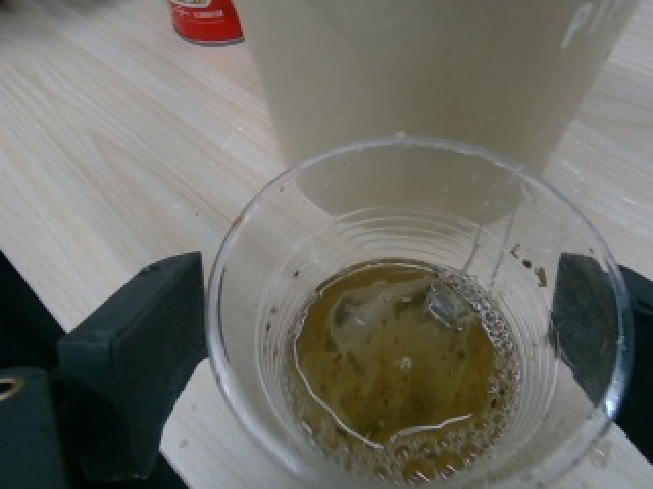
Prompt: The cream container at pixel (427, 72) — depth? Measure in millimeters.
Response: approximately 123 mm

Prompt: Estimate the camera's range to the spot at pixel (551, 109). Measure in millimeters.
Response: approximately 140 mm

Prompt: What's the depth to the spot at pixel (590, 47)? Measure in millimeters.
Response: approximately 123 mm

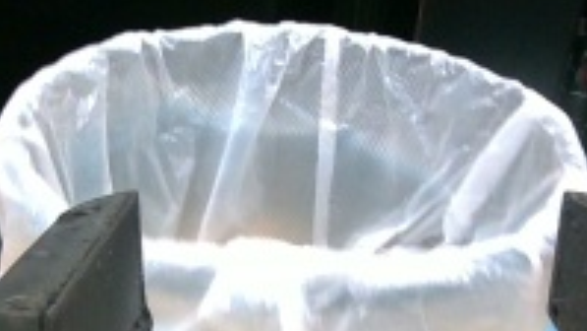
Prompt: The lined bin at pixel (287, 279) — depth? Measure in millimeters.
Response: approximately 169 mm

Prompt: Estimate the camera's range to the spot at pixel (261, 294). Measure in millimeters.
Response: approximately 168 mm

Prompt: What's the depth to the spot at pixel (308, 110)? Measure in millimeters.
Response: approximately 377 mm

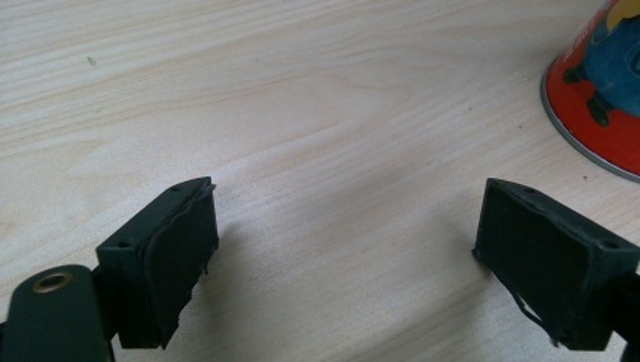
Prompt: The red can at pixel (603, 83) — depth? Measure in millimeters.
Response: approximately 104 mm

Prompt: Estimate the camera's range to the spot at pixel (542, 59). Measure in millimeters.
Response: approximately 141 mm

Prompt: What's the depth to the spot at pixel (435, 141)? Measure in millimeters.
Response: approximately 120 mm

